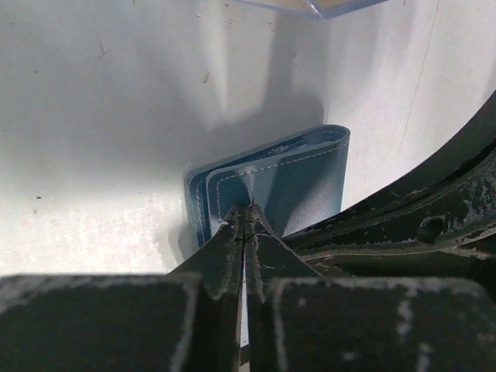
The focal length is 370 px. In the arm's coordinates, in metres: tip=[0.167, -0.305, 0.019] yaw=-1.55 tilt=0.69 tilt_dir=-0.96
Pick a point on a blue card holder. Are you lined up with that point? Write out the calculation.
Blue card holder: at (285, 176)
Where the gripper would land if it went straight down: (226, 198)
Error right in the picture ≈ 0.022 m
Error up in the picture ≈ 0.010 m
Picture right, in the arm's axes = (cos(yaw), sin(yaw)) = (cos(-1.55), sin(-1.55)) = (0.021, -1.000)
Picture up, in the arm's axes = (-sin(yaw), cos(yaw)) = (1.000, 0.021)
Move = error right × picture right + error up × picture up = 0.022 × (0.021, -1.000) + 0.010 × (1.000, 0.021) = (0.010, -0.022) m
Goal = tip + move = (0.167, -0.305) + (0.010, -0.022) = (0.177, -0.327) m
Distance to move = √(0.010² + (-0.022)²) = 0.024 m
Lined up (within 0.02 m)? 0.024 ≥ 0.02, so no
